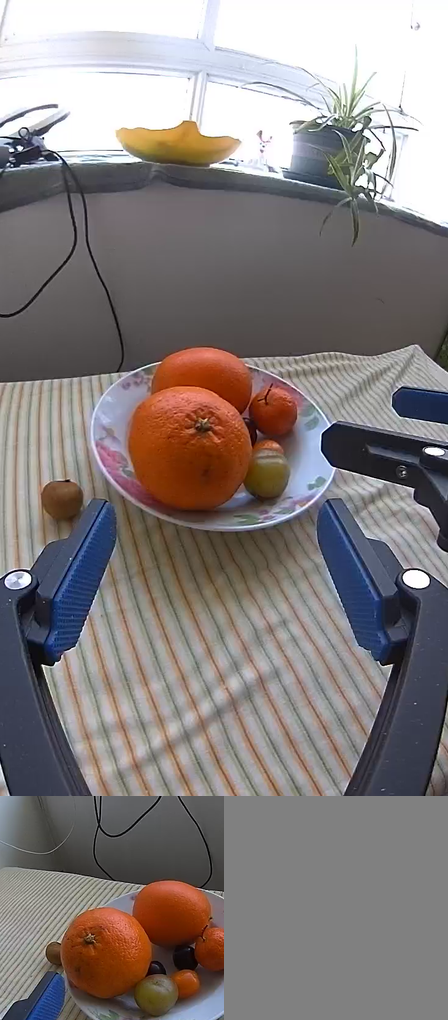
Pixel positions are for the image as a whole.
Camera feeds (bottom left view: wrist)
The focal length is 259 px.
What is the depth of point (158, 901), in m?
0.23
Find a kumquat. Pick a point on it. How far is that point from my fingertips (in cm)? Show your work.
Where the fingertips would meet: pixel (151, 980), depth: about 12.9 cm
Kumquat: pixel (186, 983), depth: about 20.3 cm
Ahead = object depth - fingertip depth = 20.3 - 12.9 = 7.4 cm
Right of the fingertips: about 2.9 cm
Down from the fingertips: about 2.4 cm
Straight-line distance = sqrt(ahead^2 + right^2 + down^2) = sqrt(7.4^2 + 2.9^2 + 2.4^2) = 8.3 cm
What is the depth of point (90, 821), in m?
0.56
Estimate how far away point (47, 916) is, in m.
0.34
